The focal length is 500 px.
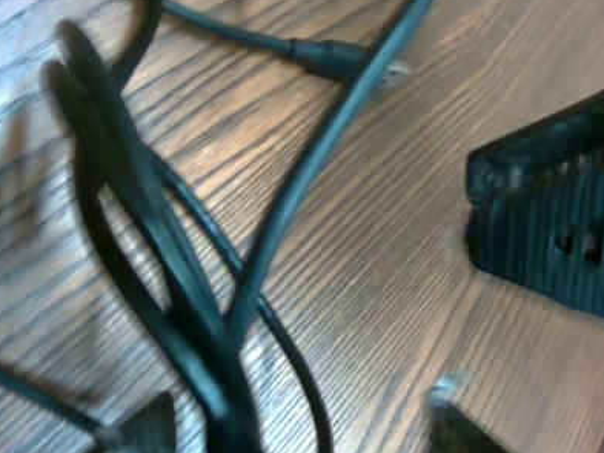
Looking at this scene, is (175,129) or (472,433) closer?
(472,433)

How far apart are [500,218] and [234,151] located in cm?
9.2

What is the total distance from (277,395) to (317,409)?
0.065 ft

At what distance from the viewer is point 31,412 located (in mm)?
128

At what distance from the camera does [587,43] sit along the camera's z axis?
30.5 cm

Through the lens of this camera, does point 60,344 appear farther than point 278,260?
No

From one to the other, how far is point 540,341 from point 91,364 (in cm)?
24.1

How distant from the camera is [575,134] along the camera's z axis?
12.9 cm

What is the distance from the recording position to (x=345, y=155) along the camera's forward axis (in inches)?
7.49

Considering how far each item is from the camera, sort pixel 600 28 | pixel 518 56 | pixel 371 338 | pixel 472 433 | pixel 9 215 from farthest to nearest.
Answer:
pixel 600 28 → pixel 518 56 → pixel 371 338 → pixel 9 215 → pixel 472 433

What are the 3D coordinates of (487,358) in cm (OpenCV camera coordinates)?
(9.4, 6.7, 24.8)

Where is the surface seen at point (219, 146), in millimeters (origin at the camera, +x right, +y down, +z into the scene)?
(-26, -25, 159)

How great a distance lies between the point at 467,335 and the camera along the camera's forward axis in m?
0.24

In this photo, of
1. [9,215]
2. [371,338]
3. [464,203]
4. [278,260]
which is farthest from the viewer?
[464,203]

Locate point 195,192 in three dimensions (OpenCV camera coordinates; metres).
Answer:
(-0.032, -0.010, 0.154)

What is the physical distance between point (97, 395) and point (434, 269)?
14.6cm

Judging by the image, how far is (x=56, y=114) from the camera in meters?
0.13

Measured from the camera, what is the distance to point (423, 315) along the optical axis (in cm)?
21.8

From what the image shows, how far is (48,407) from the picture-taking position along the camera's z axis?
12.9 cm

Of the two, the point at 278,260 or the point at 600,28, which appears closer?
the point at 278,260

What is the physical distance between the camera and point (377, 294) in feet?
0.66

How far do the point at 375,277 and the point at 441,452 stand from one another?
0.12 m

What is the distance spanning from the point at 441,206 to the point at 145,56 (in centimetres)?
14.0
